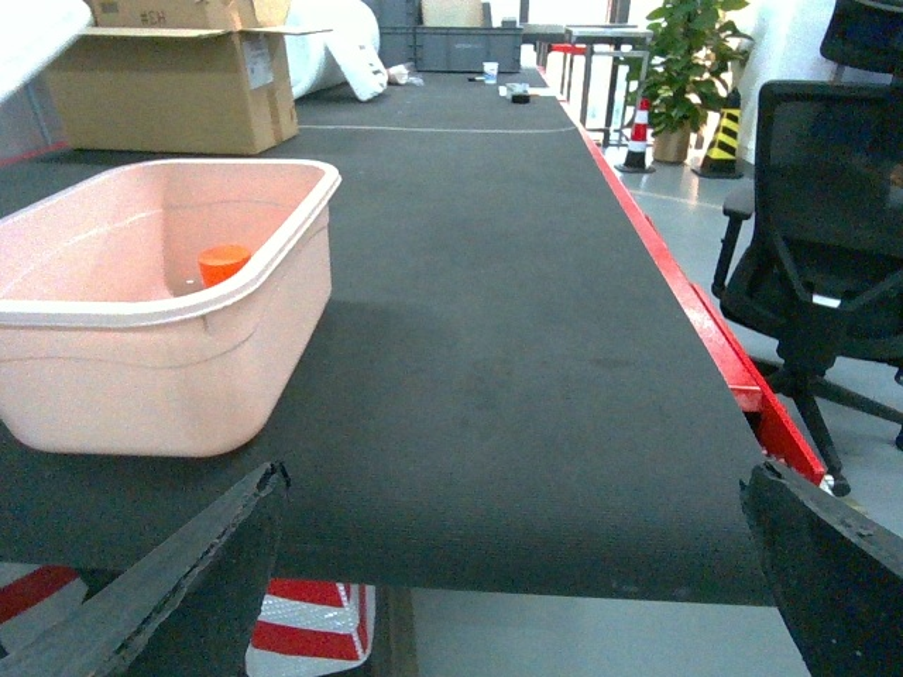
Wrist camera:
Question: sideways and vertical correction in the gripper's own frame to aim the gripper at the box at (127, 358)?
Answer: Left by 217 mm, down by 109 mm

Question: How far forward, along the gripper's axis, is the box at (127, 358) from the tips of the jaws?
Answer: 221 mm

